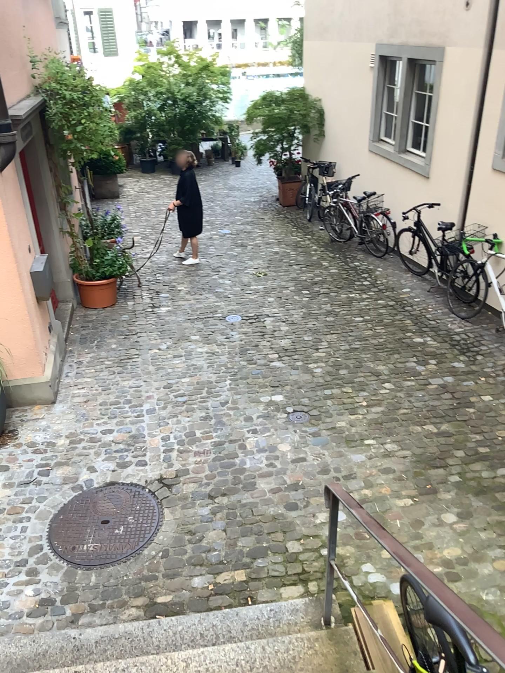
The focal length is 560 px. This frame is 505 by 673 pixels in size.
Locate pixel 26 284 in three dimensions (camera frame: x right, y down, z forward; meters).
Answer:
(-1.81, -0.36, 4.49)

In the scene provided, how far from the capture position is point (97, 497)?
3820mm

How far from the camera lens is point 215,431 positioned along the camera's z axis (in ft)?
14.6

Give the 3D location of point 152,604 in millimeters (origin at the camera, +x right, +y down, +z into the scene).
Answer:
(-533, 1485, 3014)

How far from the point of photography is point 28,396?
4734mm

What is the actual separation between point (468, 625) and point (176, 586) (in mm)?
2240

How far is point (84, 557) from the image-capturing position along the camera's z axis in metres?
3.36

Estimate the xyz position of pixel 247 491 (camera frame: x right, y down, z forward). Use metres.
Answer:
(-0.03, 1.11, 3.81)

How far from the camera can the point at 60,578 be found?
10.5 ft

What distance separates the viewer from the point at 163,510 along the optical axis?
145 inches

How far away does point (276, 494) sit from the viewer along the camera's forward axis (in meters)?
3.78

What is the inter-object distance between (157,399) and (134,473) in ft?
3.14

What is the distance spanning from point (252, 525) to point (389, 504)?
2.94ft

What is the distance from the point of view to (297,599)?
297 centimetres

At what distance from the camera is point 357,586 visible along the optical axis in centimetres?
259

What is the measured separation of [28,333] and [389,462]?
3.01 m

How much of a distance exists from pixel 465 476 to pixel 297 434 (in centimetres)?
125

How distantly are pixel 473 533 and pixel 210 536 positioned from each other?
160cm
